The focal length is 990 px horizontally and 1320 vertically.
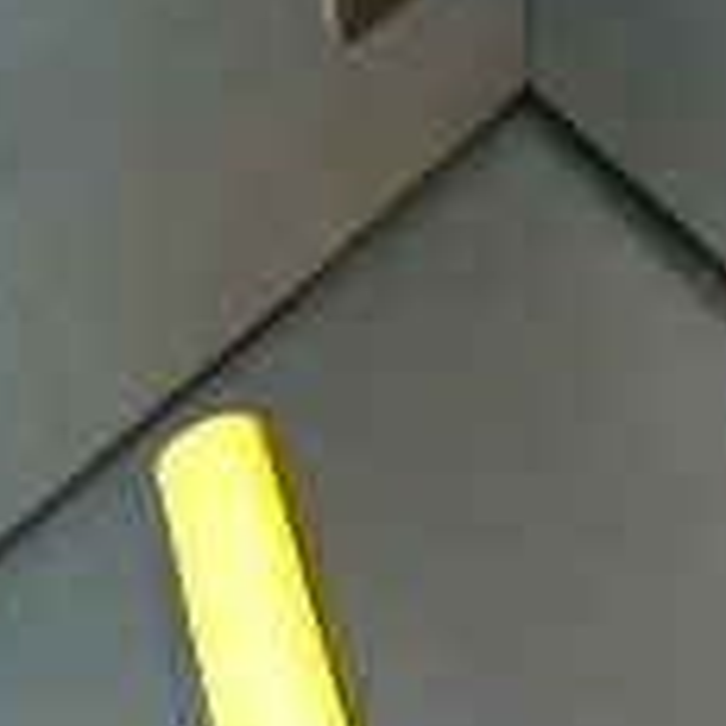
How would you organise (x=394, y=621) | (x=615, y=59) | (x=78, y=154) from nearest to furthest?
(x=394, y=621), (x=78, y=154), (x=615, y=59)

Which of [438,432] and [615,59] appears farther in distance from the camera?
[615,59]

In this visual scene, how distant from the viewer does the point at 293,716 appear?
273 mm

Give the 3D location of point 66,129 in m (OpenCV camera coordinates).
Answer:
(-0.094, -0.056, 0.333)

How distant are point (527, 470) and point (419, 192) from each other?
0.106 metres

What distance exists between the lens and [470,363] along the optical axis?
352mm

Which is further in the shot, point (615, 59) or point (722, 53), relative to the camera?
point (615, 59)

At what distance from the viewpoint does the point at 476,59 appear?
393 mm

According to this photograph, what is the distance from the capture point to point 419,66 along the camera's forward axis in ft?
1.257

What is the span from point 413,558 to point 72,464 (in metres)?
0.114

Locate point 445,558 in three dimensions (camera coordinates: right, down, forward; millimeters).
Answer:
(27, 47, 317)

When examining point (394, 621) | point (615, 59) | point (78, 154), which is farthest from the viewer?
point (615, 59)

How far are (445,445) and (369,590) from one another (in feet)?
0.156

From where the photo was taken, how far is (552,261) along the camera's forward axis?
37.0 cm

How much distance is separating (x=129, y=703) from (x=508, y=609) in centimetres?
11.6

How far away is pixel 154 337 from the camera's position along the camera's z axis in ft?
1.138

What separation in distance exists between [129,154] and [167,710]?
13.6 cm

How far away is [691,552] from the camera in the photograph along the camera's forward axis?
0.307 m

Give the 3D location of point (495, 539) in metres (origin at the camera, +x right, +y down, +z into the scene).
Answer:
(0.043, 0.043, 0.318)

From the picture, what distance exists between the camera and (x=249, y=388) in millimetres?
357

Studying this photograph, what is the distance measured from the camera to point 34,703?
0.311 metres

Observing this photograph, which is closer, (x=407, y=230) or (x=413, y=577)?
(x=413, y=577)

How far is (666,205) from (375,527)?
5.71 inches
